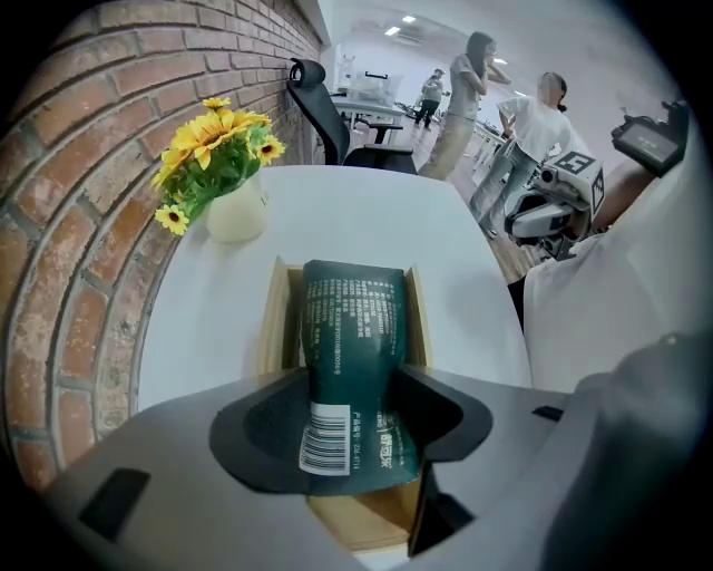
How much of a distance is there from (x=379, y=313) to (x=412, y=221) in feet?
0.809

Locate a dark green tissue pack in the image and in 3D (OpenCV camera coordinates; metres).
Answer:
(350, 334), at (-0.002, 0.028, 0.097)

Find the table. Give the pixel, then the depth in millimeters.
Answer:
(446, 257), 260 millimeters

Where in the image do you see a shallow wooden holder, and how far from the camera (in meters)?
[274,325], 0.114 meters

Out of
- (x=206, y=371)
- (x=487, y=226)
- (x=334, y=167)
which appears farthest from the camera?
(x=487, y=226)

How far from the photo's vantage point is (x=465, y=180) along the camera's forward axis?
1977mm

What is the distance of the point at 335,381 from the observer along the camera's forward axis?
88 mm

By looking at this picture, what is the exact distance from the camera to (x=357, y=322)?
10.0cm

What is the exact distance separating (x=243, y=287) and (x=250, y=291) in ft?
0.042

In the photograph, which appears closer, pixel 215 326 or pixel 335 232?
pixel 215 326

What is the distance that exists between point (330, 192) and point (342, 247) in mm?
139

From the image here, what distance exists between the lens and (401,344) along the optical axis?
0.104 meters

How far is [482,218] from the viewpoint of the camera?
142.7 centimetres

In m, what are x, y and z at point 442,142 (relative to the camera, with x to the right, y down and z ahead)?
(0.674, -1.100, 0.959)

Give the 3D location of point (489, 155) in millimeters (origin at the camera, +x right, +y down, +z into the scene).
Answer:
(1901, -1841, 1616)

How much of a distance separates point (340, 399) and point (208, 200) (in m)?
0.250

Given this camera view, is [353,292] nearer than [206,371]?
Yes

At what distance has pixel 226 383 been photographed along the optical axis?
0.479ft

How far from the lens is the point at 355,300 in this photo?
106 millimetres

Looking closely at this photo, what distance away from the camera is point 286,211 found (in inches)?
10.38
